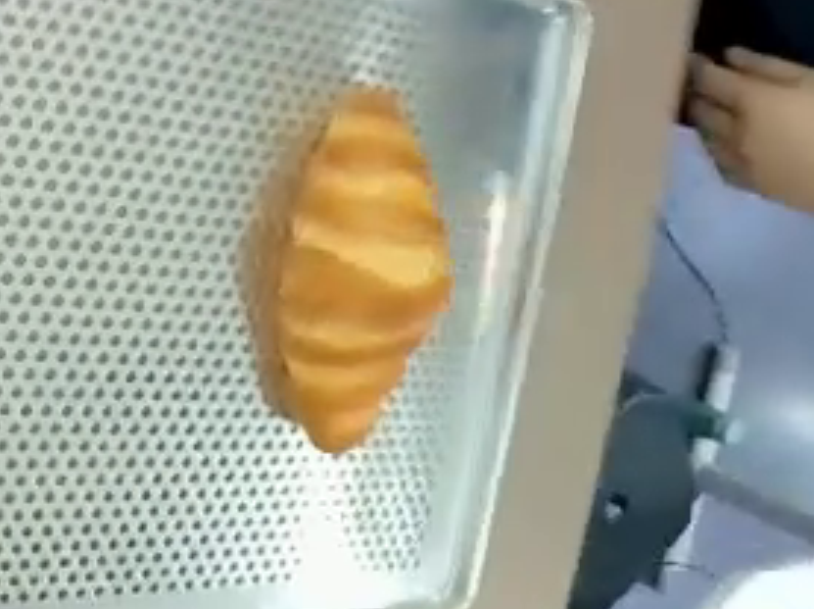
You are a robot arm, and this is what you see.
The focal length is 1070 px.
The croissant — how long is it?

Best guess, 144 millimeters.

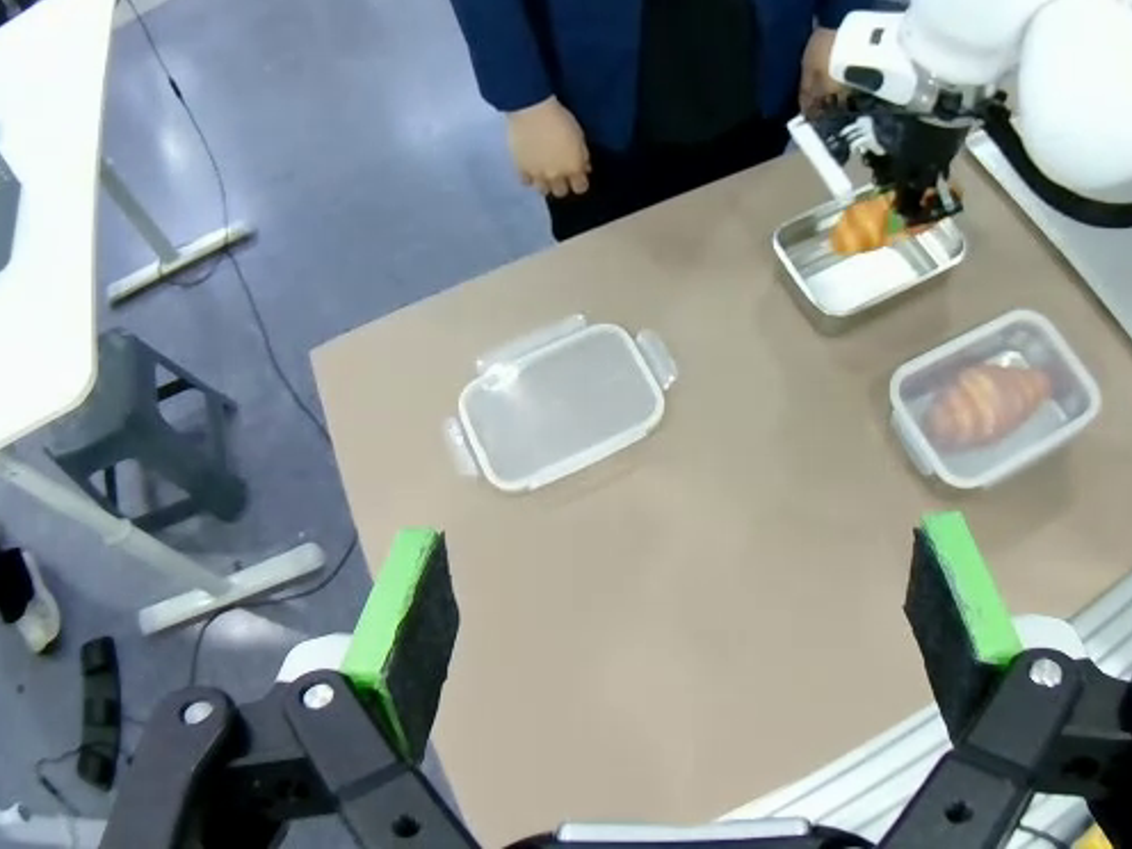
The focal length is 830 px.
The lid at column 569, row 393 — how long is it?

Best guess, 218 millimeters.

